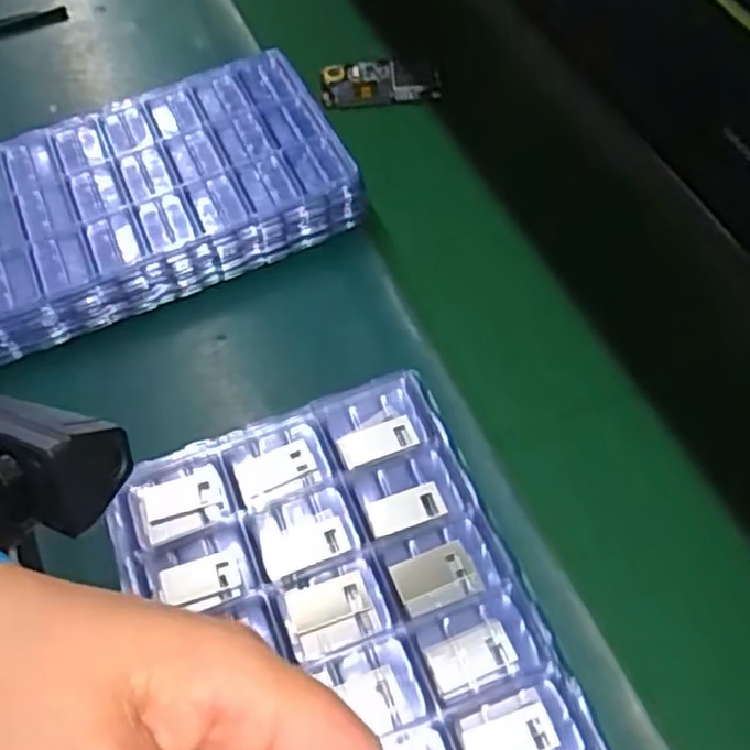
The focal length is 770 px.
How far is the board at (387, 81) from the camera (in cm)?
81.3
